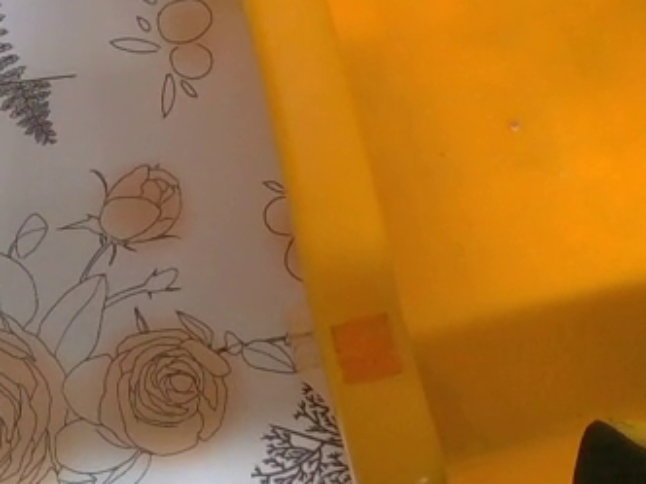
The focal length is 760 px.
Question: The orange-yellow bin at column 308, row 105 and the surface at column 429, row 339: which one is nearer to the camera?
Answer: the orange-yellow bin at column 308, row 105

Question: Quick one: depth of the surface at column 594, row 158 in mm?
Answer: 174 mm

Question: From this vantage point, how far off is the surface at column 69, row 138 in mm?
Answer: 164 mm

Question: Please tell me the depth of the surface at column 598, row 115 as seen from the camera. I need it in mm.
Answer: 175 mm

